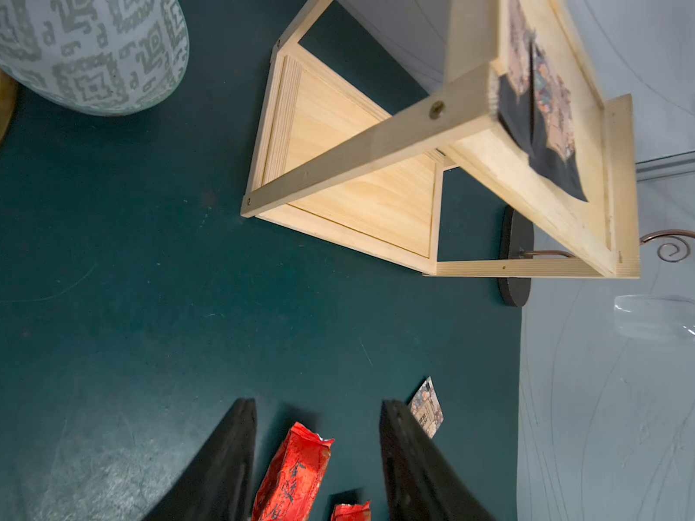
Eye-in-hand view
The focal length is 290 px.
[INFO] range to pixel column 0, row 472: 6 inches
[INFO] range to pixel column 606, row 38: 16 inches
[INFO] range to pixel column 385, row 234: 15 inches
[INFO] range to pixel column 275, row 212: 11 inches
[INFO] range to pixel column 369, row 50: 16 inches
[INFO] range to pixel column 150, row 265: 9 inches
